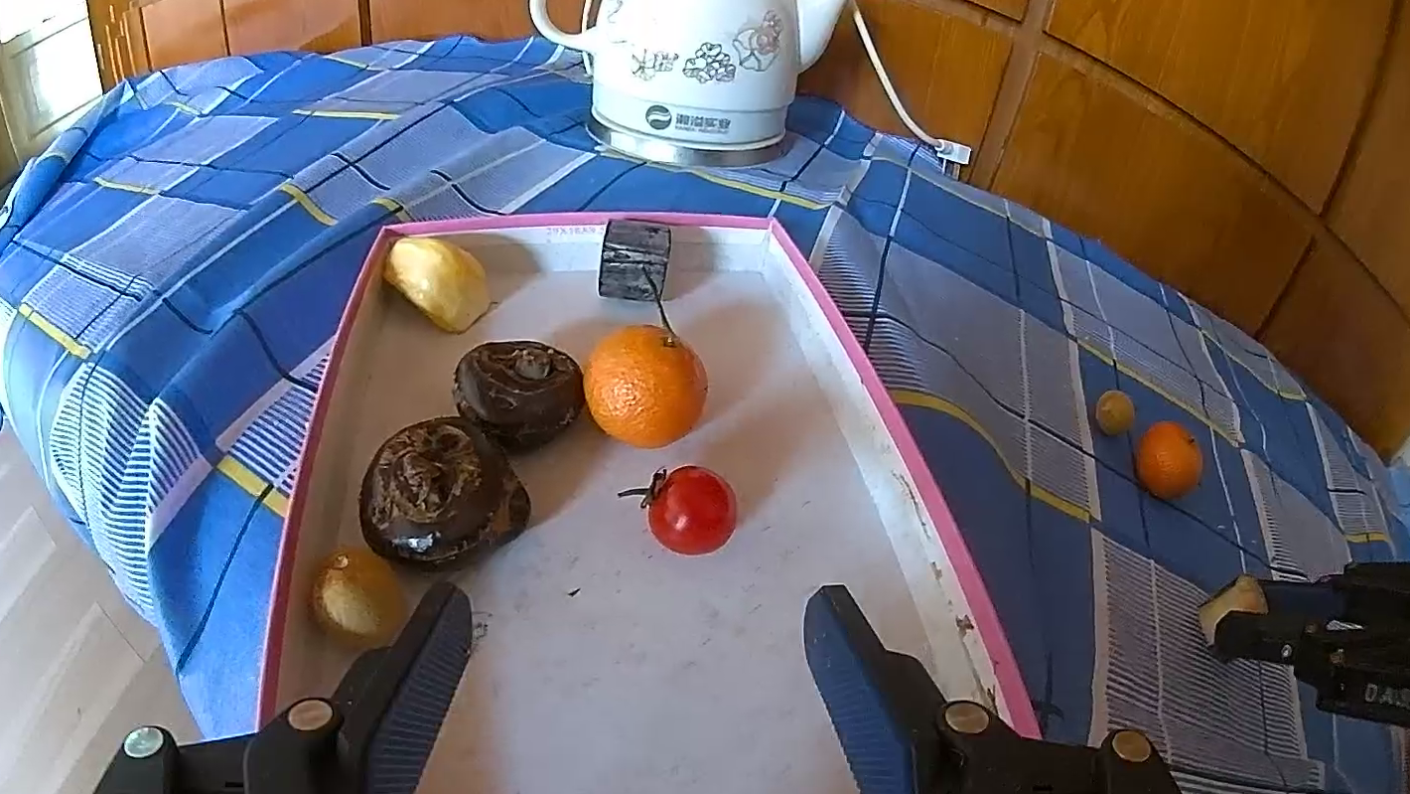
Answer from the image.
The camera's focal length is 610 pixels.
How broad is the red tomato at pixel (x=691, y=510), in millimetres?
26

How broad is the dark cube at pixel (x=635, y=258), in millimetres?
27

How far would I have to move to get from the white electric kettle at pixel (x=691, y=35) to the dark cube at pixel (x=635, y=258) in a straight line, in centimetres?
20.1

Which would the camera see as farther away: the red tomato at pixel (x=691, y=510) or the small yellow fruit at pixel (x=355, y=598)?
red tomato

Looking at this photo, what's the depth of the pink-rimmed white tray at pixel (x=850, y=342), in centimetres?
22.2

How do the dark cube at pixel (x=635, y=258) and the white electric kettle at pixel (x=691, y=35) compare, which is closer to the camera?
dark cube

